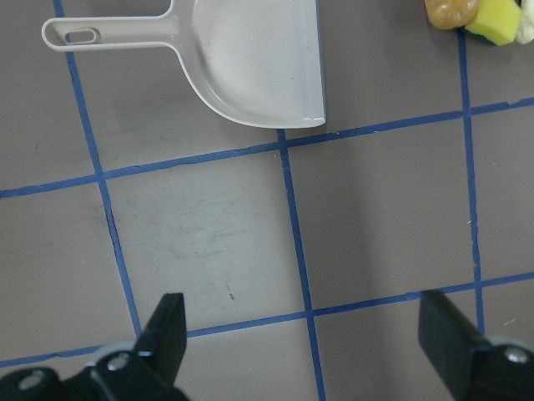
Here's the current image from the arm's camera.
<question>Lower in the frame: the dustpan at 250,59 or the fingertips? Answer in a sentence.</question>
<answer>In the frame, the fingertips appear lower than the dustpan at 250,59.</answer>
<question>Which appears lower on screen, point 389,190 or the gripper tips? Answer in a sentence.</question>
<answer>The gripper tips are lower in the picture.</answer>
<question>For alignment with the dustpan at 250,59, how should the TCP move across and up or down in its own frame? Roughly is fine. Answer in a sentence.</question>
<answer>The gripper should go 5cm left and 14cm up.</answer>
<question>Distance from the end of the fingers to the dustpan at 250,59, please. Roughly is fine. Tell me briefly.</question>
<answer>Estimated at 38cm.</answer>
